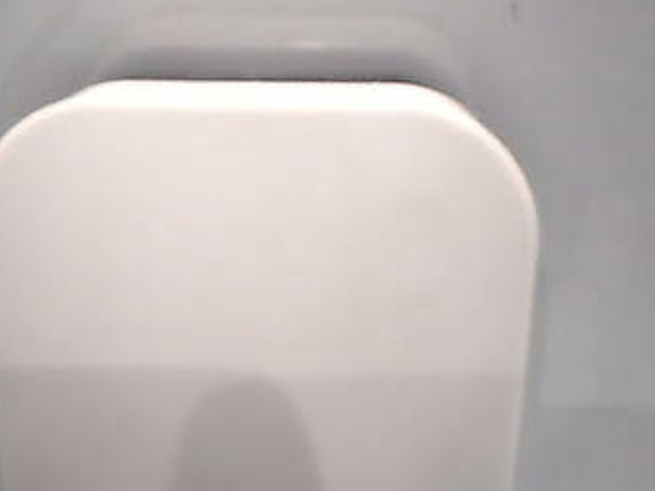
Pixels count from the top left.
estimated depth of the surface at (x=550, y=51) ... 5in
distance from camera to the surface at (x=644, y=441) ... 6in
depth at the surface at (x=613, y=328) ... 6in
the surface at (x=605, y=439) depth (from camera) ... 6in
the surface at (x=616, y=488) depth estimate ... 6in
